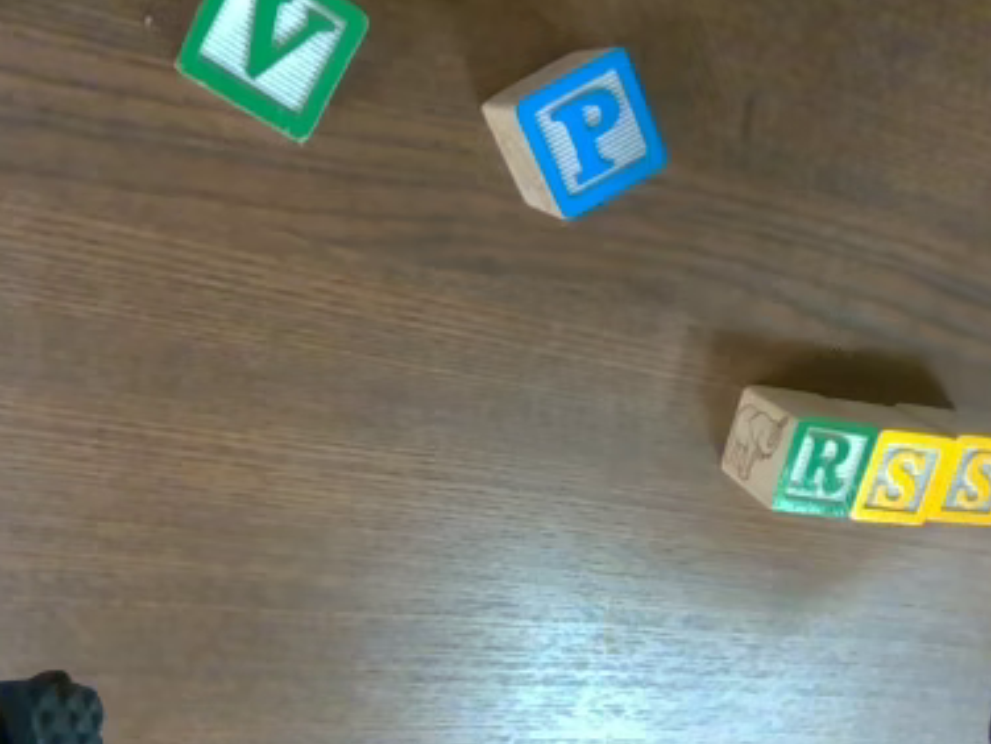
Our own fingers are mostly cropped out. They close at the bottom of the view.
- Fingertips to the green cube at pixel (275, 30): how far?
(A) 7 cm
(B) 15 cm
- (B) 15 cm
